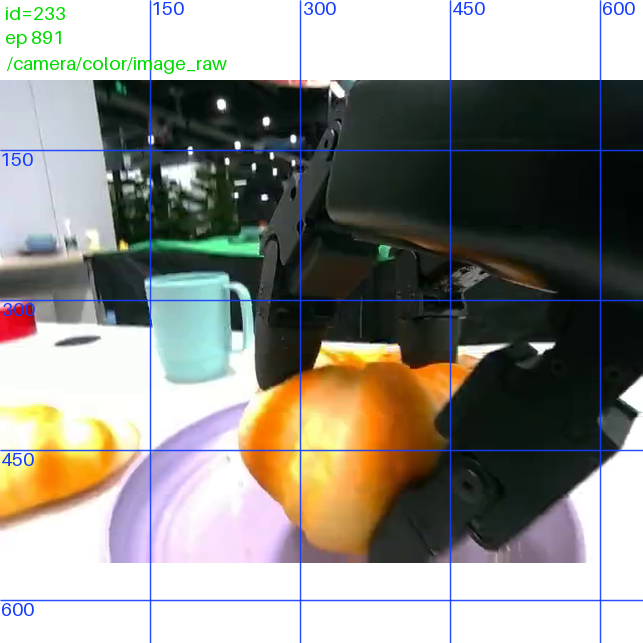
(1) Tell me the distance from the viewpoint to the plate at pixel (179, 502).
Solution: The depth is 0.186 m.
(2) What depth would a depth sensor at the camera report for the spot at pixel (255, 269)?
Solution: It's roughly 0.853 m from the lens.
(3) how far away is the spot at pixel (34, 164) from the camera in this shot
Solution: About 1.857 m.
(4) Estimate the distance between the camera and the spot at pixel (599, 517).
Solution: I'd estimate 0.179 m.
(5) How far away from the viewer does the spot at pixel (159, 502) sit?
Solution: 0.182 m.
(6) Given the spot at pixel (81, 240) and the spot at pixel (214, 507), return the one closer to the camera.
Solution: It looks like the spot at pixel (214, 507) is nearer.
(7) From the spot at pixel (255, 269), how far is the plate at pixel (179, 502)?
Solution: That's roughly 0.698 m.
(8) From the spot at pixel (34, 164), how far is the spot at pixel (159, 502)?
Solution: Looks like 2.272 m.
